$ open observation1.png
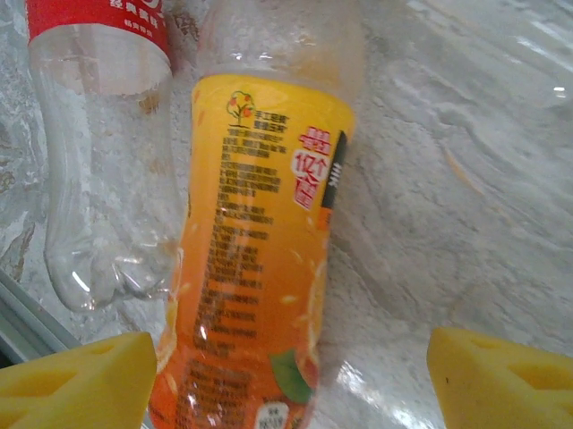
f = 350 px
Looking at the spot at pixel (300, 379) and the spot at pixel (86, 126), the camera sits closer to the spot at pixel (300, 379).
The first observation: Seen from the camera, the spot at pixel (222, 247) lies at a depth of 11.0 centimetres.
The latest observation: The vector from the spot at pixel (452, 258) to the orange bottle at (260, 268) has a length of 8.1 centimetres.
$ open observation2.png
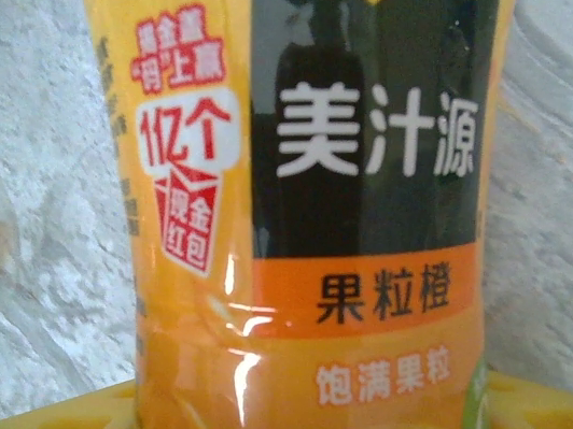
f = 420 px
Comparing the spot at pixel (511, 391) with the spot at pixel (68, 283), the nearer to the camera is the spot at pixel (511, 391).
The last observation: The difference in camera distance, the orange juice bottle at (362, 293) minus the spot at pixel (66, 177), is -7.2 centimetres.
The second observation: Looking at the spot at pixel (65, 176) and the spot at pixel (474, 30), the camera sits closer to the spot at pixel (474, 30).
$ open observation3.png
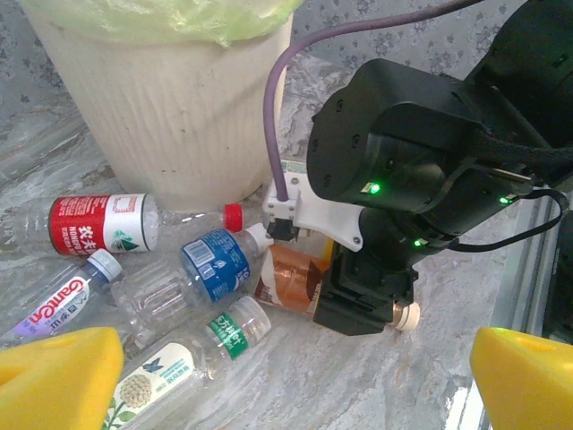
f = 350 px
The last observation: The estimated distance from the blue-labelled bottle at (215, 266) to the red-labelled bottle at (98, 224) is 12.9 centimetres.
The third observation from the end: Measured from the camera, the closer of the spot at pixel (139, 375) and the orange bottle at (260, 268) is the spot at pixel (139, 375).
